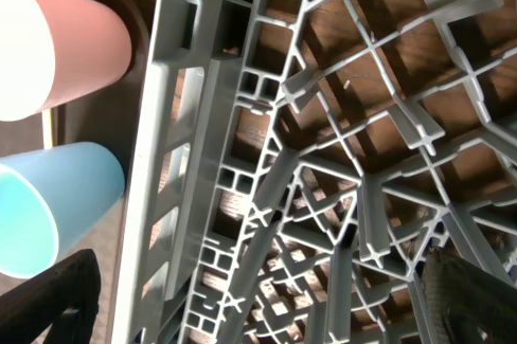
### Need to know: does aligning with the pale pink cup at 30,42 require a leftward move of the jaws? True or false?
True

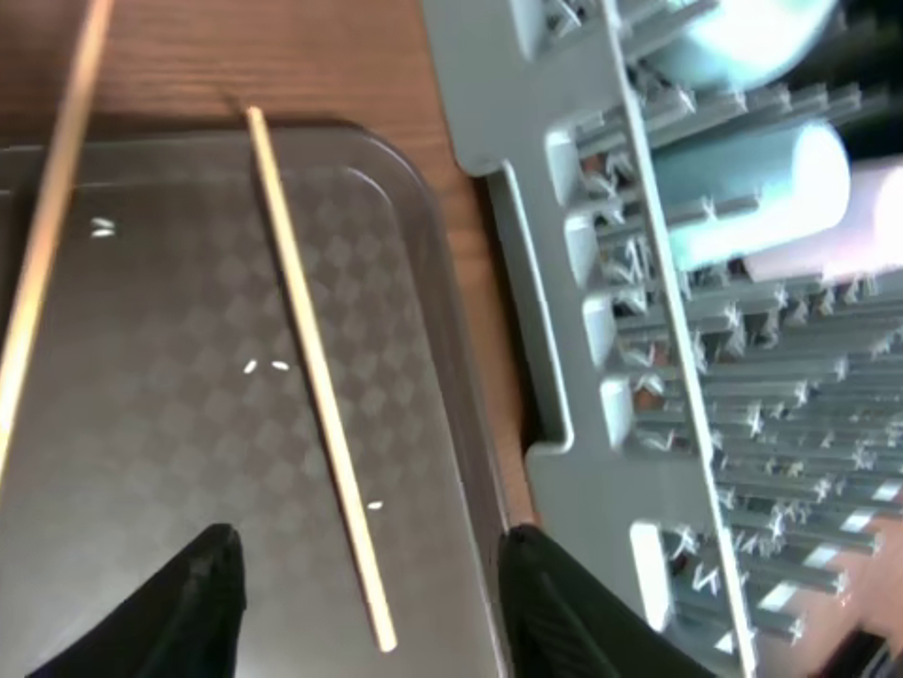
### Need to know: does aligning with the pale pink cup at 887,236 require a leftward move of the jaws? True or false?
False

